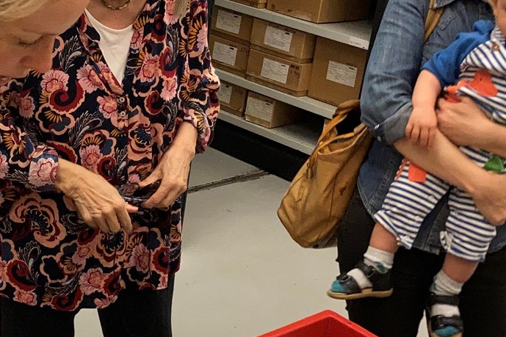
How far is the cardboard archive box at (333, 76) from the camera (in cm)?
464.1
